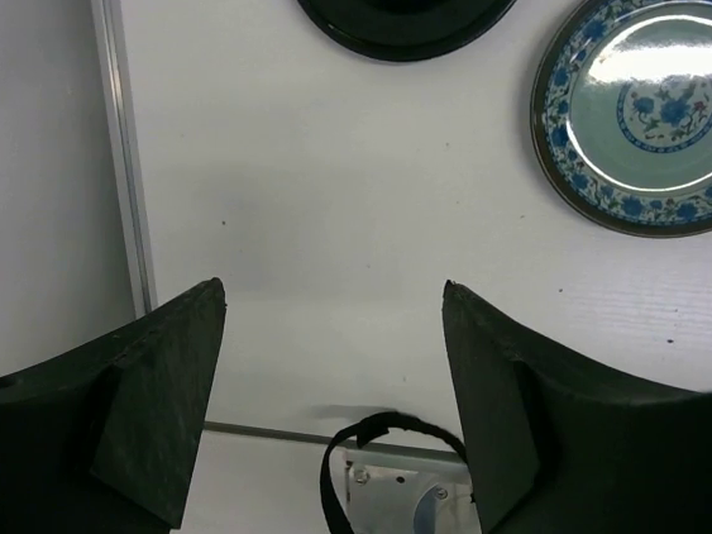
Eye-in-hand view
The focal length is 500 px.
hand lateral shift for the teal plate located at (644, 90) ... Right by 0.17 m.
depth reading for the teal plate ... 0.28 m.
